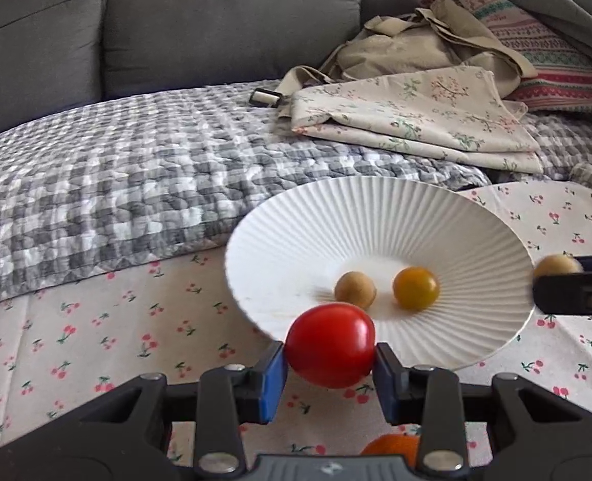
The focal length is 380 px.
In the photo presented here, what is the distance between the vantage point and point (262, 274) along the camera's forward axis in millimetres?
256

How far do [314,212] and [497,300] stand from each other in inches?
6.39

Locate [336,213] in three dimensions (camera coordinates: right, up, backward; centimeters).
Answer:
(3.4, 2.3, -32.3)

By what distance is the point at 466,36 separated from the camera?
579 mm

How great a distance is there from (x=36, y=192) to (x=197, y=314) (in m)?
0.221

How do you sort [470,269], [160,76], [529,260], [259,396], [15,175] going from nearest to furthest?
[259,396], [529,260], [470,269], [15,175], [160,76]

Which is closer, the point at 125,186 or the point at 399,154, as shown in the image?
the point at 125,186

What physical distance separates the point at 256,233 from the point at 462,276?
157 millimetres

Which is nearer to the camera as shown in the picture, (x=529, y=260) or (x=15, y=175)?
(x=529, y=260)

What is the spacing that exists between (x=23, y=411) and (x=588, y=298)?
32.5 centimetres

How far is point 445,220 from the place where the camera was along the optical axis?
0.304 metres

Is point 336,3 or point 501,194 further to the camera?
point 336,3

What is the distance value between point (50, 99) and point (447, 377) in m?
0.863

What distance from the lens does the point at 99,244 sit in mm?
301

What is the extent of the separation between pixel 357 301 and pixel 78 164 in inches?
12.37

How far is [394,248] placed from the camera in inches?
12.03

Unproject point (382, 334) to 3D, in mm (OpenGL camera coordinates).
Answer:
(53, -58, -227)

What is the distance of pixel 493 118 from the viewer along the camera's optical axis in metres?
0.450

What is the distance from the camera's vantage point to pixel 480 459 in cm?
16.1

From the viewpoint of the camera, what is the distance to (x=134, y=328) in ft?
0.832

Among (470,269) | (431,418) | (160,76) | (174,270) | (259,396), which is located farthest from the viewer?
(160,76)

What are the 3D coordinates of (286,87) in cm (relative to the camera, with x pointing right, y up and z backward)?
(-2.0, 26.4, -62.3)

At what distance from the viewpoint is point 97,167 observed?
342 mm
